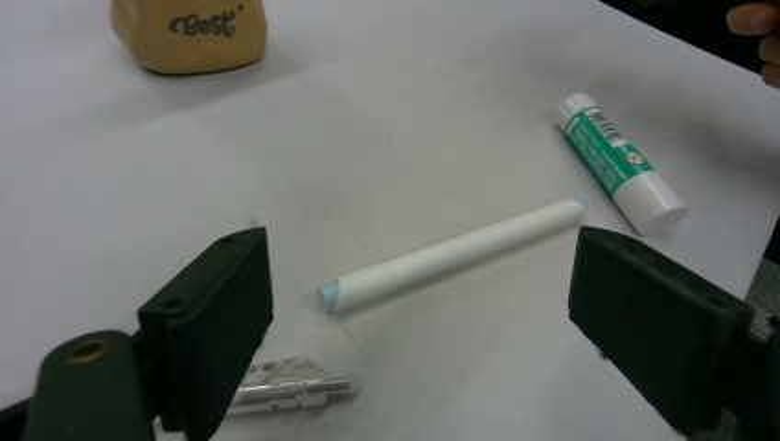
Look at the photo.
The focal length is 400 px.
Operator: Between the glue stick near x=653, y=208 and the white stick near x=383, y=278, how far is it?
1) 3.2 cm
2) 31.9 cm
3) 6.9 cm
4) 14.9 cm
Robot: 4)
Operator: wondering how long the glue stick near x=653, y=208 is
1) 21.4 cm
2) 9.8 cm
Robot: 2)
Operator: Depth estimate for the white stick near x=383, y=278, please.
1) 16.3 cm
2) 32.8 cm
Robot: 1)
